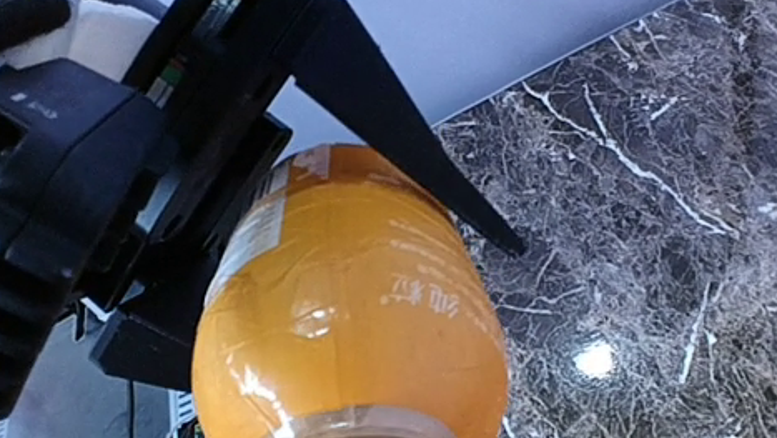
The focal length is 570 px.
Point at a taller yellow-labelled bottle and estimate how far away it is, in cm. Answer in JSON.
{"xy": [350, 365], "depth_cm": 9.1}
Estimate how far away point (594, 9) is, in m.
0.60
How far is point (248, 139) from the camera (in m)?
0.16
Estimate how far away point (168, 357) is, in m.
0.14
